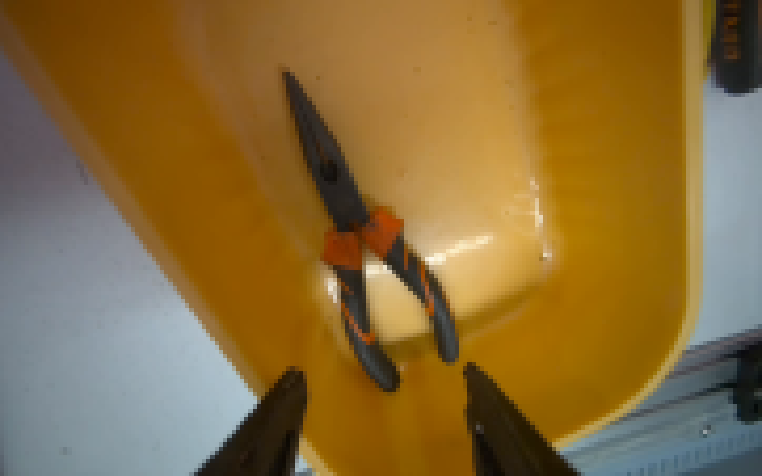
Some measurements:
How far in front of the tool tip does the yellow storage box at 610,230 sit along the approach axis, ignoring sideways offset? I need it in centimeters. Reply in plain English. Close to 4.4 centimeters.
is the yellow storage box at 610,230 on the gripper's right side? yes
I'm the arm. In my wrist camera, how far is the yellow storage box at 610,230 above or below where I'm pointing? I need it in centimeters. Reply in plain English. Go 3.6 centimeters up.
